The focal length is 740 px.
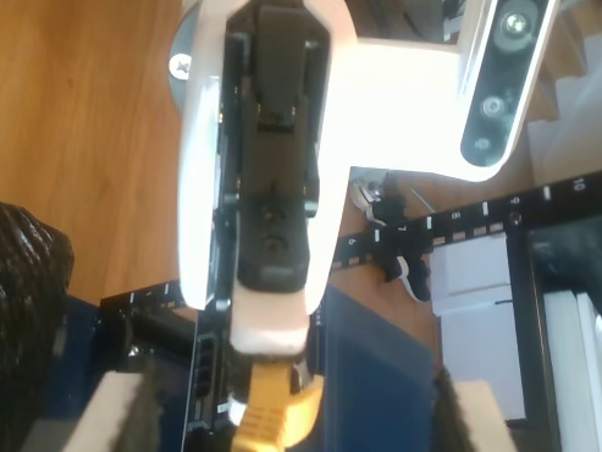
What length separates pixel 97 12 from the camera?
7.098 feet

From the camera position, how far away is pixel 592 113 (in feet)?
12.261

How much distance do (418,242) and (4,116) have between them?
4.873 feet

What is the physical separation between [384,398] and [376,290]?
8.952 ft

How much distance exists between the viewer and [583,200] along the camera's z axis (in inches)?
19.54

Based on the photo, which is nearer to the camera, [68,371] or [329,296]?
[329,296]

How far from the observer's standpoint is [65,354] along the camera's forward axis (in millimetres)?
700

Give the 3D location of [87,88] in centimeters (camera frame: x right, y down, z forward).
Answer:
(-59.0, -37.9, 206.1)

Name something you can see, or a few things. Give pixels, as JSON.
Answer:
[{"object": "plug", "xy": [269, 412]}]

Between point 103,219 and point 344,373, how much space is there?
153.4cm

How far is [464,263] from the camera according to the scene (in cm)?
410.0

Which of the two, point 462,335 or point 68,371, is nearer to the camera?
point 68,371

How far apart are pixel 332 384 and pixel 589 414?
7.16 inches

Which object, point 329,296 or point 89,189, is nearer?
point 329,296

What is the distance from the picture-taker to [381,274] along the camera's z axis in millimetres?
3397

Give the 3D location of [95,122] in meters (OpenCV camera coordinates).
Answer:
(-0.567, -0.285, 2.061)

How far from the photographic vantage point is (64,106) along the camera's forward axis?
1970mm

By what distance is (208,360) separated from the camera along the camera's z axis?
2.032 ft
